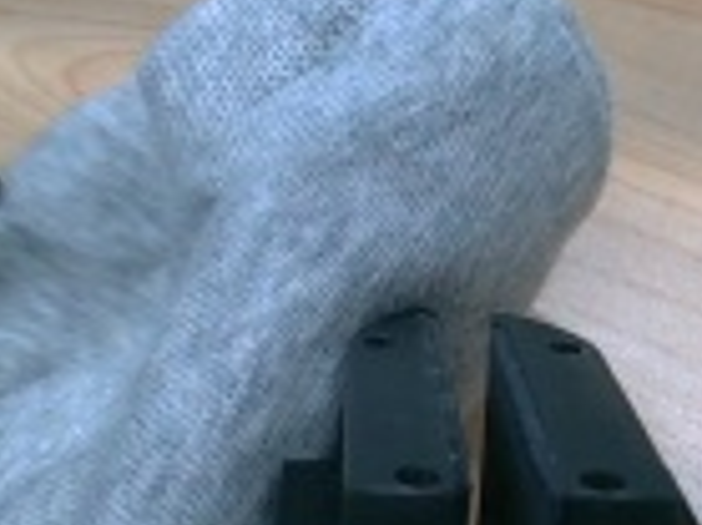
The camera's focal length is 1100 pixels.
The z-distance from the camera to the spot at pixel x=593, y=229 is 14.9 cm.
The z-distance from the camera to the spot at pixel x=421, y=502 is 7.2 cm.
The z-distance from the camera to the spot at pixel x=411, y=194 is 9.2 cm.
The z-distance from the camera to the spot at pixel x=426, y=113 is 9.2 cm.
The z-distance from the camera to the spot at pixel x=148, y=426 is 9.1 cm.
The z-distance from the camera to the spot at pixel x=330, y=47 is 9.6 cm.
Measured from the camera, the spot at pixel x=436, y=517 is 7.2 cm away.
The spot at pixel x=436, y=517 and the spot at pixel x=411, y=194 sit about 3.0 cm from each other.
